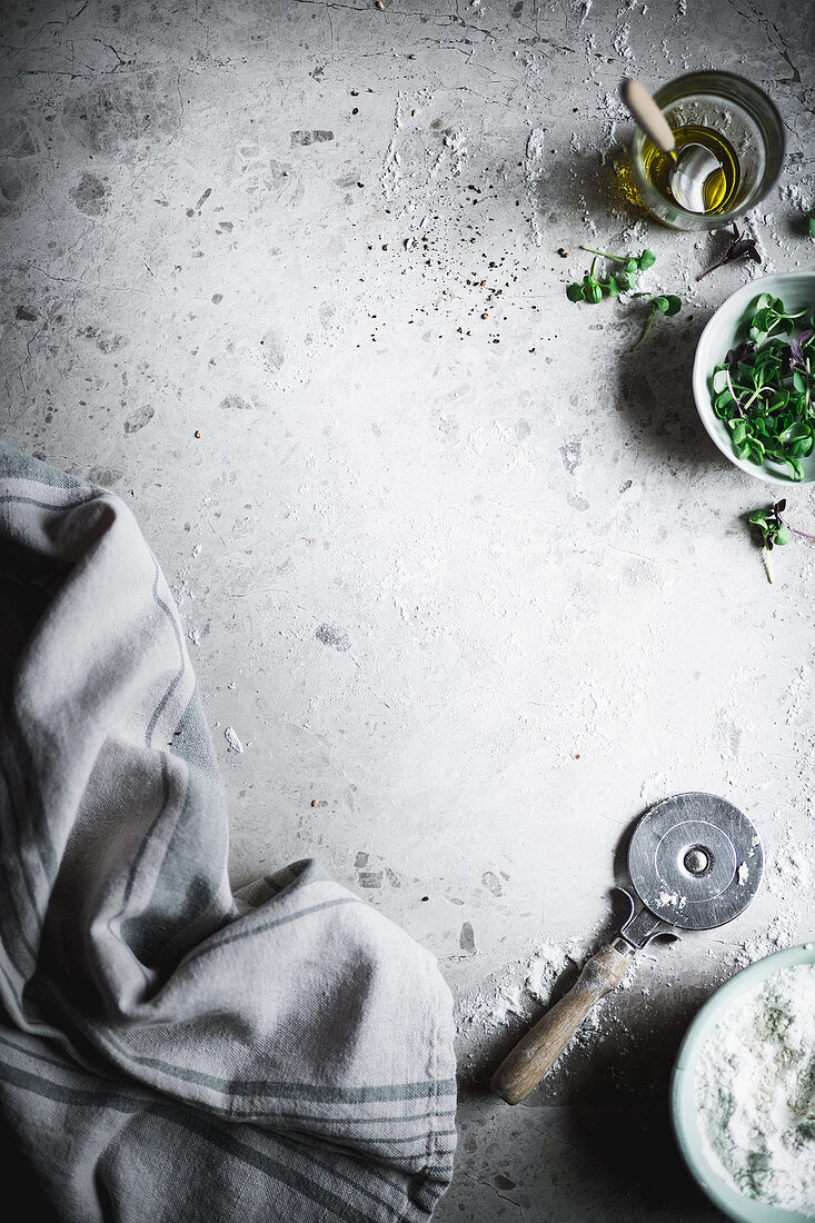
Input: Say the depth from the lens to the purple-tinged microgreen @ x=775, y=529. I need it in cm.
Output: Estimated at 57.8 cm.
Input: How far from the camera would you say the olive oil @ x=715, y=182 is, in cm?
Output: 58.7 cm.
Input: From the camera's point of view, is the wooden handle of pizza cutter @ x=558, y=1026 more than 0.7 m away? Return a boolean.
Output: False
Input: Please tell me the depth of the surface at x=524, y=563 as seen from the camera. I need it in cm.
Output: I'd say 58.5 cm.
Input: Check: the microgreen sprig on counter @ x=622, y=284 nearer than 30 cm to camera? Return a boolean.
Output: False
